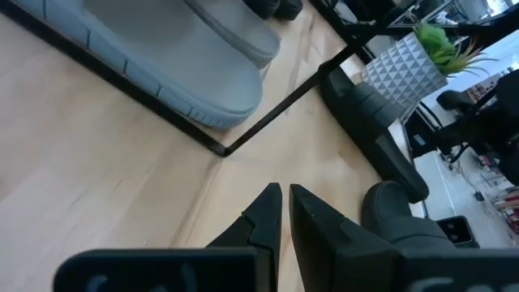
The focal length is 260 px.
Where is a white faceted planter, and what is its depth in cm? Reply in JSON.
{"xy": [402, 73], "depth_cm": 49.0}
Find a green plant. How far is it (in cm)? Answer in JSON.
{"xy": [452, 61], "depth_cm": 47.9}
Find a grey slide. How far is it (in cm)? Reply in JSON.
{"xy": [150, 37], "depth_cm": 18.1}
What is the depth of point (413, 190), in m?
0.362
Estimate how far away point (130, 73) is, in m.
0.169
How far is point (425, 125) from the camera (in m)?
0.688
